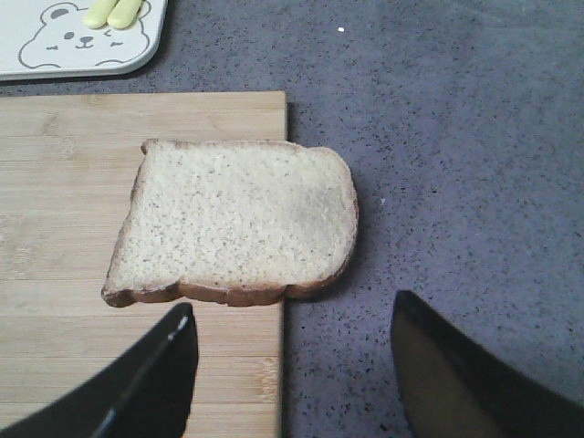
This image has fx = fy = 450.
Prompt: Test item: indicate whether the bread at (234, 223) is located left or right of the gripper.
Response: Left.

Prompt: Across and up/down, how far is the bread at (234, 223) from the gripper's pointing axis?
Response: Left: 1.4 inches, down: 1.2 inches.

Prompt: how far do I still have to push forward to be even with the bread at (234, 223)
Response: 5.7 inches.

